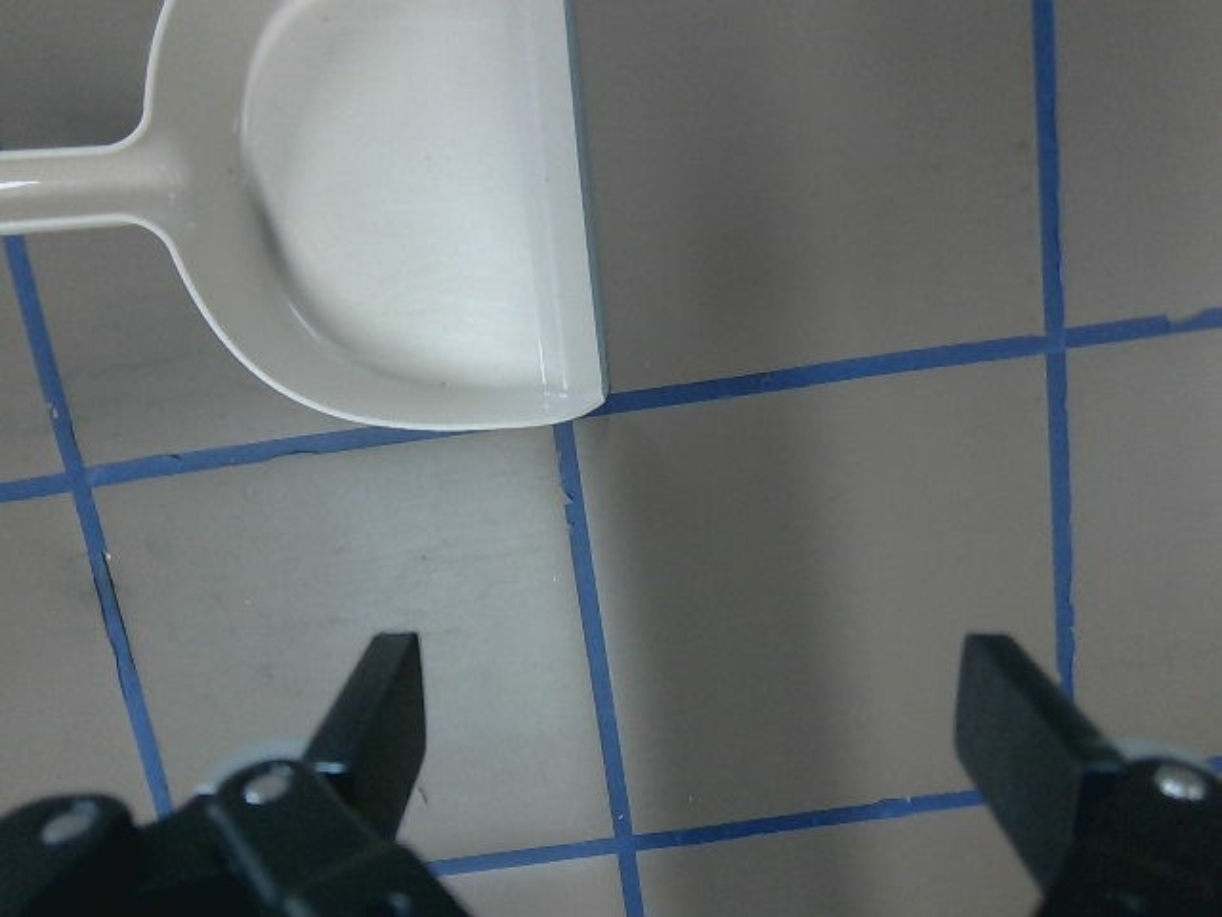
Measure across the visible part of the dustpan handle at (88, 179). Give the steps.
True size ≈ 3.3 cm
Edges: (86, 148), (93, 226)
Apparent size = √((93 − 86)² + (226 − 148)²) = 78 px
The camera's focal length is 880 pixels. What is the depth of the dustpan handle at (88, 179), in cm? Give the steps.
Depth = focal length × true size / apparent size = 880 × 3.3 / 78 = 37.2 cm
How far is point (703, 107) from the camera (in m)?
0.406
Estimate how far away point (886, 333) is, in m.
0.421
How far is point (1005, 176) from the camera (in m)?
0.414
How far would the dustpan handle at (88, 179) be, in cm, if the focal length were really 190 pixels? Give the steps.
Depth = focal length × true size / apparent size = 190 × 3.3 / 78 = 8.0 cm
